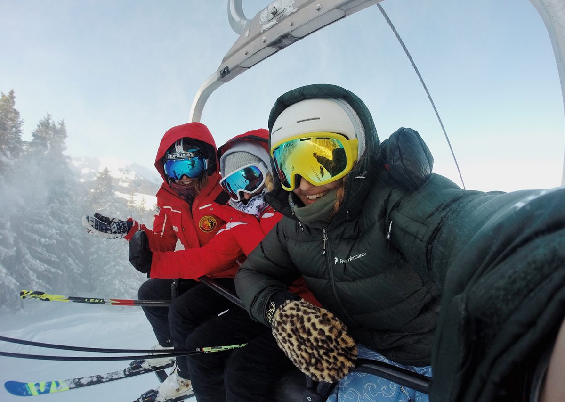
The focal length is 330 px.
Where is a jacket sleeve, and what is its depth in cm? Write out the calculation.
Location: (266, 273)
Opposite edges: (249, 314), (287, 218)
Span in pixels = √((287 − 249)² + (314 − 218)²) = 103 px
Actual span ≈ 33.9 cm
Distance = focal length × actual span / span in pixels = 330 × 33.9 / 103 = 108.6 cm
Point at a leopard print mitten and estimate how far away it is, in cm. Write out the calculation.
Location: (314, 340)
Opposite edges: (279, 307), (348, 372)
Span in pixels = √((348 − 279)² + (372 − 307)²) = 95 px
Actual span ≈ 24.0 cm
Distance = focal length × actual span / span in pixels = 330 × 24.0 / 95 = 83.4 cm
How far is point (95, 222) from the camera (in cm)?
185.3
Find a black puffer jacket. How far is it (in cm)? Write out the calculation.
Location: (353, 250)
Opposite edges: (326, 85), (369, 345)
Span in pixels = √((369 − 326)² + (345 − 85)²) = 264 px
Actual span ≈ 69.4 cm
Distance = focal length × actual span / span in pixels = 330 × 69.4 / 264 = 86.8 cm
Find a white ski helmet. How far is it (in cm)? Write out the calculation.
Location: (318, 121)
Opposite edges: (274, 121), (360, 122)
Span in pixels = √((360 − 274)² + (122 − 121)²) = 86 px
Actual span ≈ 24.4 cm
Distance = focal length × actual span / span in pixels = 330 × 24.4 / 86 = 93.6 cm
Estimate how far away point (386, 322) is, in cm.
85.9
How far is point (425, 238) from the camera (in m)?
0.674
